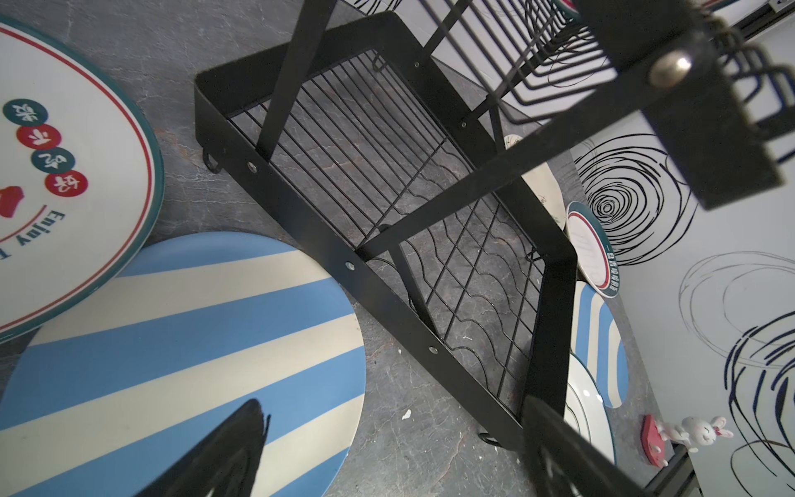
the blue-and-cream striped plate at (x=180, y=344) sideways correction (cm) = left: 14.4
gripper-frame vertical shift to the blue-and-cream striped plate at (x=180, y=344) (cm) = down: 4.9
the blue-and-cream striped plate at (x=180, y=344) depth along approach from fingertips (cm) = 8.4
